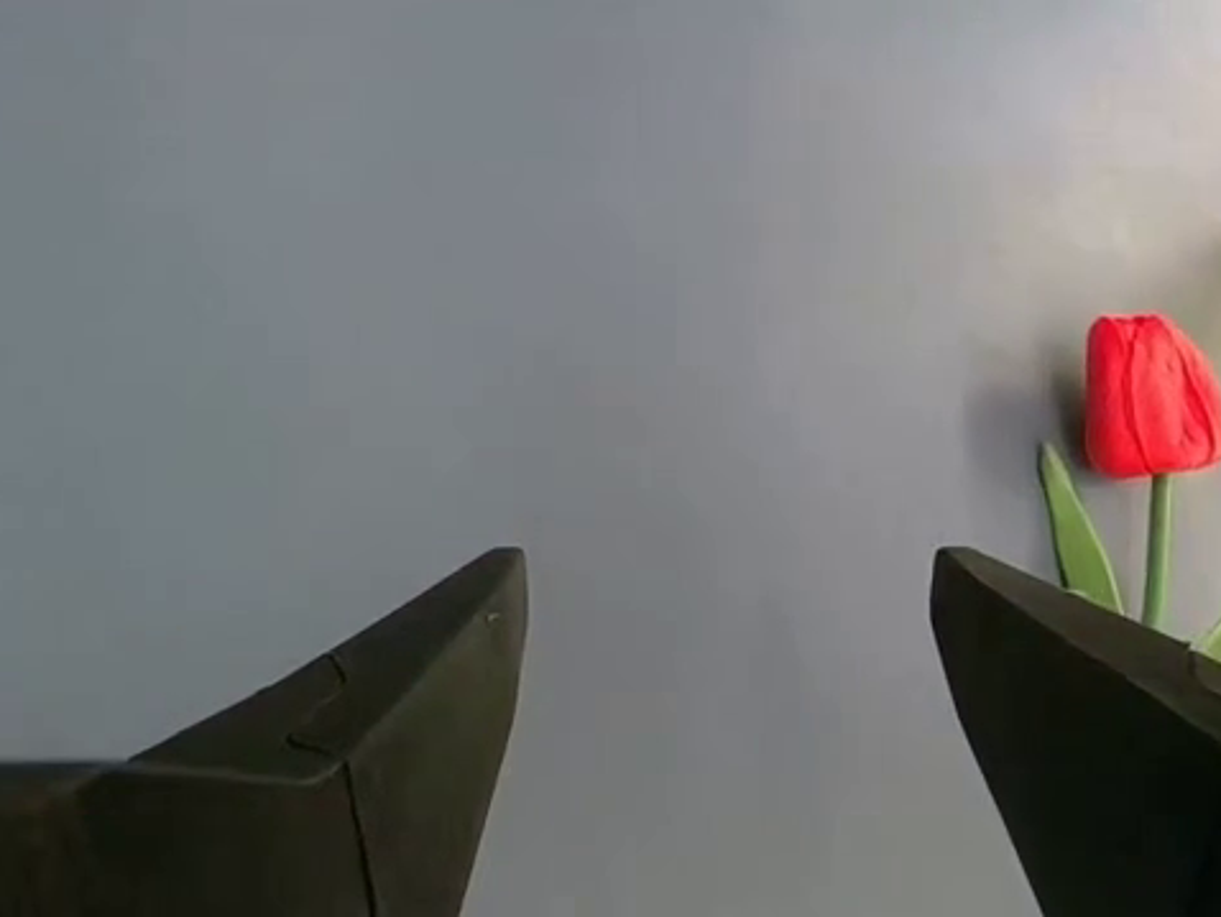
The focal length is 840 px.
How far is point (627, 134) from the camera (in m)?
0.210
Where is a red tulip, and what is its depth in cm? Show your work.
Position in the image: (1163, 427)
Edge pixels: (1160, 318), (1160, 473)
Size in pixels = 473 - 318 = 155 px
Real size ≈ 4.1 cm
Depth = focal length · real size / size in pixels = 840 · 4.1 / 155 = 22.2 cm
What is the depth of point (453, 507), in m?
0.172
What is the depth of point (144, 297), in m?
0.163
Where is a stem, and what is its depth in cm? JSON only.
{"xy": [1163, 478], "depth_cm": 22.3}
